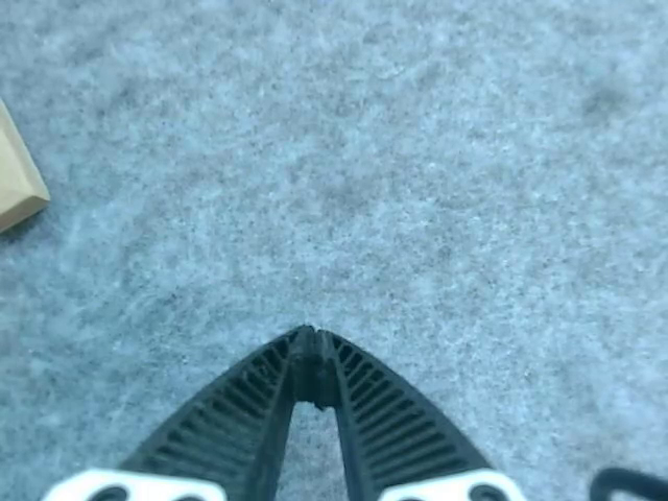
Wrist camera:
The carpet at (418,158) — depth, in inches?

Approx. 5.6 in.

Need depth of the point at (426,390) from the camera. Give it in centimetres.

Approx. 13.3 cm.

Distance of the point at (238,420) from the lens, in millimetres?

Approx. 92 mm.

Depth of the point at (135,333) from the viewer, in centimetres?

Approx. 13.6 cm.

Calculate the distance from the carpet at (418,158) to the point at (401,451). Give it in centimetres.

Approx. 8.6 cm.

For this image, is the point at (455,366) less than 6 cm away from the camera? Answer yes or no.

No.

